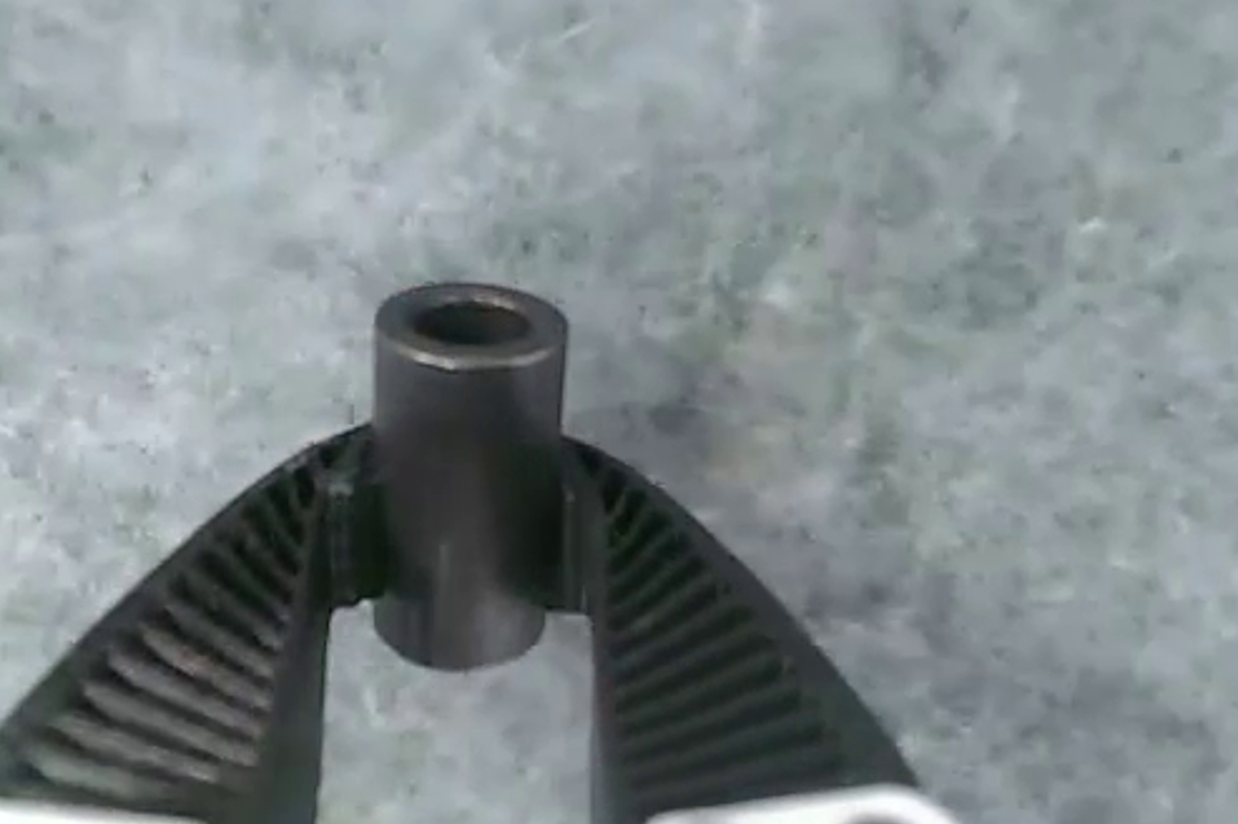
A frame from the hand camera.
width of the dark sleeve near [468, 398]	2 centimetres
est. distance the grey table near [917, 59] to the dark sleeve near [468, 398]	7 centimetres
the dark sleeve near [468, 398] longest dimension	4 centimetres
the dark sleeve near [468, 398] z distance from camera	10 centimetres
